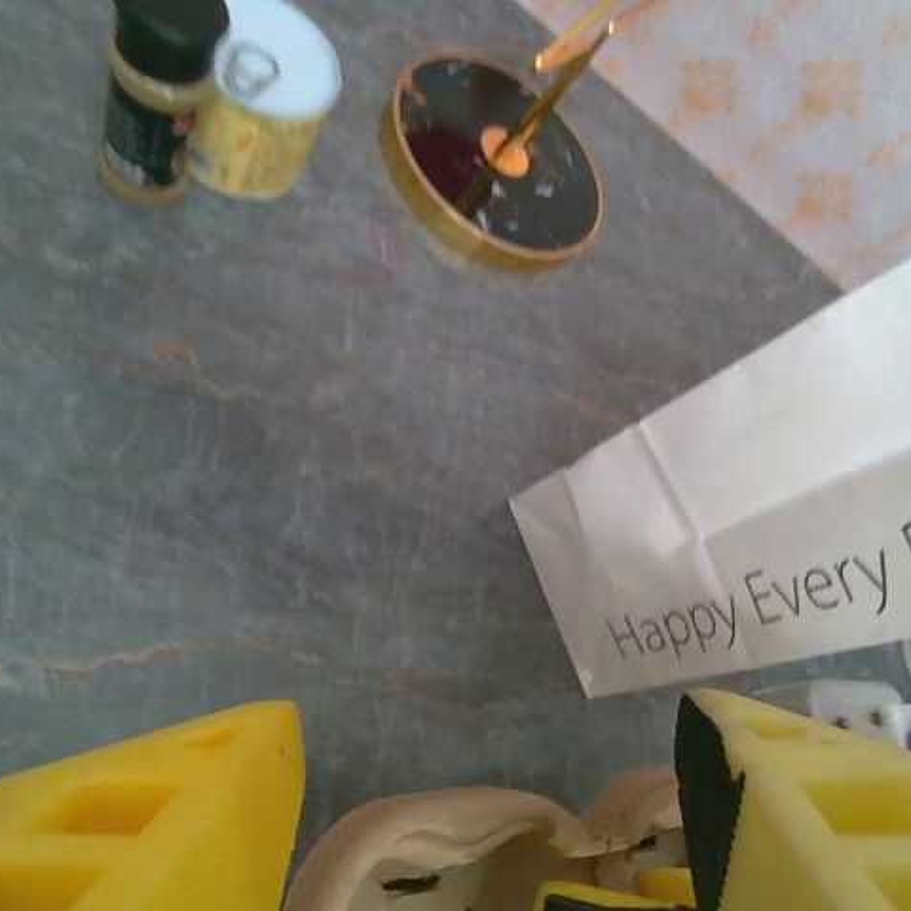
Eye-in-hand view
[request] Going by the photo, to move the carrier at x=450, y=855 to where the small jar at x=156, y=95 is, would you go right or left?
[reply] Left
[request] To get to the carrier at x=450, y=855, must the tin at x=272, y=95 move right or left in the picture?
[reply] Right
[request] The carrier at x=450, y=855 is where the tin at x=272, y=95 needs to go. Does it have to move closer to the camera or farther from the camera?
[reply] Closer
[request] Is the carrier at x=450, y=855 down or up from the small jar at x=156, y=95, going by the image?
[reply] Down
[request] Which vertical direction in the image should the gripper move in to line up with the tin at x=272, y=95?
[reply] Up
